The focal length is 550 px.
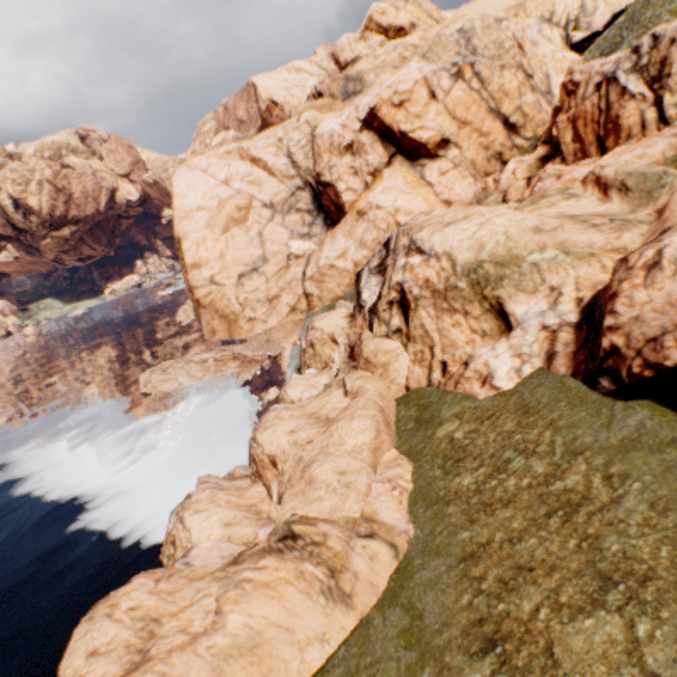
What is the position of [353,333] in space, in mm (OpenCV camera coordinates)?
(881, -240, 31442)

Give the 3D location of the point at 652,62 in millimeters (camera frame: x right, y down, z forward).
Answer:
(23112, -20246, 41215)

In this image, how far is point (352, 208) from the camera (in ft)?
200

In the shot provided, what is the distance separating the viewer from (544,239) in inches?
962

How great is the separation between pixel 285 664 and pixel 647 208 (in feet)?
92.1

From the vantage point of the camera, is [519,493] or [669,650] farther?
[519,493]

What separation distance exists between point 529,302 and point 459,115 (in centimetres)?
4294

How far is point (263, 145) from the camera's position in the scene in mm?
67585

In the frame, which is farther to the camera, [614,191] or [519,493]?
[614,191]

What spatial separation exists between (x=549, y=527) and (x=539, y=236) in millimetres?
14515

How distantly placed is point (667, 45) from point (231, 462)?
41.9m

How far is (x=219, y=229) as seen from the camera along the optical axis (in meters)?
65.8

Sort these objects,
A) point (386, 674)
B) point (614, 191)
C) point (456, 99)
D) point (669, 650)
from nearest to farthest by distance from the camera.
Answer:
1. point (669, 650)
2. point (386, 674)
3. point (614, 191)
4. point (456, 99)

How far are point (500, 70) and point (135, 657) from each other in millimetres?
62861

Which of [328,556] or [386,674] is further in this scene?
[328,556]

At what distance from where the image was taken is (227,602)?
13.4 metres

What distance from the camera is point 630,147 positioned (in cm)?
4075

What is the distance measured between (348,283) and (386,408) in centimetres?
3183

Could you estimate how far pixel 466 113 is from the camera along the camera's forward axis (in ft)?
195

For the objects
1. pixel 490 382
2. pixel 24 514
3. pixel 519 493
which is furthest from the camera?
pixel 24 514

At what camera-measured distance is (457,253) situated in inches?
992

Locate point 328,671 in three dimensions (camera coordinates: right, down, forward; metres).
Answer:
(-0.28, 8.92, 14.10)

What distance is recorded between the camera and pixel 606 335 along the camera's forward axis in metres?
17.5
